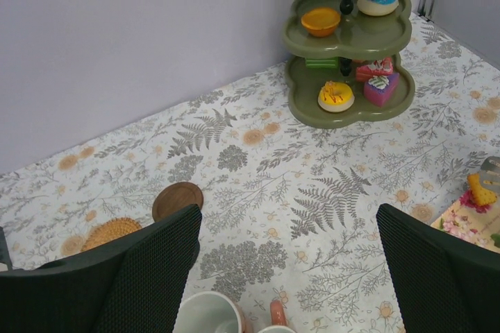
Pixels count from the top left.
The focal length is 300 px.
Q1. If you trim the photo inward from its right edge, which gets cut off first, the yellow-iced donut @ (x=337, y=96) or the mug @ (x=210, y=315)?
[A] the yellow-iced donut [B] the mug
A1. [A] the yellow-iced donut

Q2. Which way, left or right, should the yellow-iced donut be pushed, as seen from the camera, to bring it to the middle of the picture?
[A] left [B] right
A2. [A] left

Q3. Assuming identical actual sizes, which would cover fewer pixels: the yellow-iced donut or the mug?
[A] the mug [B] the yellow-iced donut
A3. [B] the yellow-iced donut

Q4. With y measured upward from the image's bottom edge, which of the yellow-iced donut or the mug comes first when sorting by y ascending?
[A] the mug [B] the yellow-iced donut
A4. [A] the mug

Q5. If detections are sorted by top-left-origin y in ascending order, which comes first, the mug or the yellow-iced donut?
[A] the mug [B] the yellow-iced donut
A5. [B] the yellow-iced donut

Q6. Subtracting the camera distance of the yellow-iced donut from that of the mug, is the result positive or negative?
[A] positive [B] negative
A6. [B] negative

